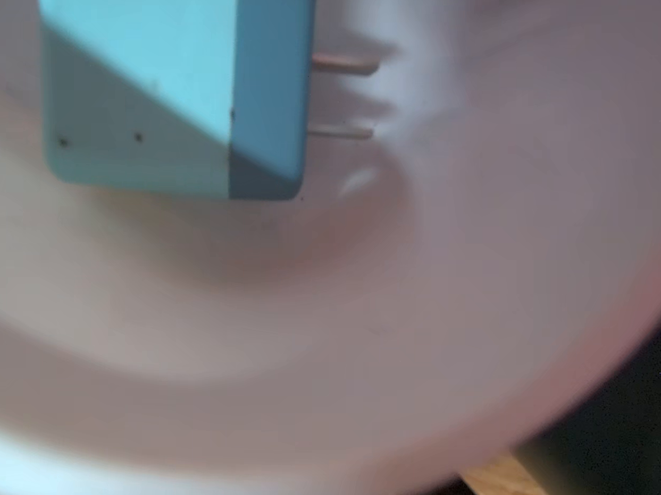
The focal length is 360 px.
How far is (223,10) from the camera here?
0.06 m

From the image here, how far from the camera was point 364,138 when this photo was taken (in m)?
0.10

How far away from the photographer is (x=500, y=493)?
12.5 centimetres

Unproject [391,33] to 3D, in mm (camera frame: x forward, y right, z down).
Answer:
(92, 15, -50)

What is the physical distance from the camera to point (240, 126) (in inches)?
2.48

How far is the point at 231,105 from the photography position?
6.2cm

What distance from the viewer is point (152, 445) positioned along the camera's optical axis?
43 mm

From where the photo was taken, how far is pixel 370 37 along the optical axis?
91 mm

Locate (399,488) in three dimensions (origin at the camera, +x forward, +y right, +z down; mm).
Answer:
(52, 9, 31)

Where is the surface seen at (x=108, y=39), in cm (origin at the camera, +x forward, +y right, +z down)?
(5.5, -3.7, -3.2)

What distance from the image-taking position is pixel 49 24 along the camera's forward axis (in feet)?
0.17

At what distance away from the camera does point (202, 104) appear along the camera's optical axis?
0.199 ft
